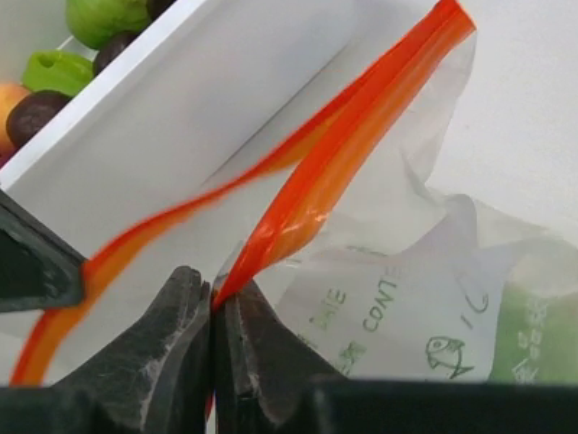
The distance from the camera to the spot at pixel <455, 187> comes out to 40.2 cm.
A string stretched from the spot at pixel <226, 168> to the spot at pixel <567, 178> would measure 23.3 cm.
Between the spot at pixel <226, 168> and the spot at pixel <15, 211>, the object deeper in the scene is the spot at pixel <226, 168>.
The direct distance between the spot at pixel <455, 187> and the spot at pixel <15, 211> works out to 27.8 cm.
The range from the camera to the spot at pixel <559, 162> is 38.4 cm.
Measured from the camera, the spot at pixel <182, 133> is 42.4 cm away.
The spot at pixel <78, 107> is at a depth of 35.5 cm.
